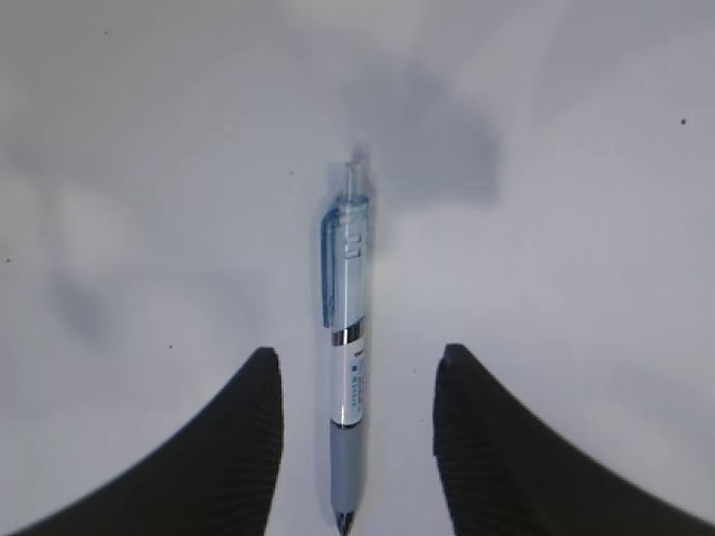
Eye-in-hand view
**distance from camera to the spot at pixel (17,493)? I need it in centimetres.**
24.4 centimetres.

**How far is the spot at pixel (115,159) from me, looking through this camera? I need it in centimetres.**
18.9 centimetres.

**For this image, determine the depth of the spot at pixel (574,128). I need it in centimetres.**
16.9 centimetres.

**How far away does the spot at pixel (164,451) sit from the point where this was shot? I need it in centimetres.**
7.8 centimetres.

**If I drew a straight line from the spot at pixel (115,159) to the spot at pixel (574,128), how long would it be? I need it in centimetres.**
15.1 centimetres.

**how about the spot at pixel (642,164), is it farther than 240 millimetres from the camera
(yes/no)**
No.

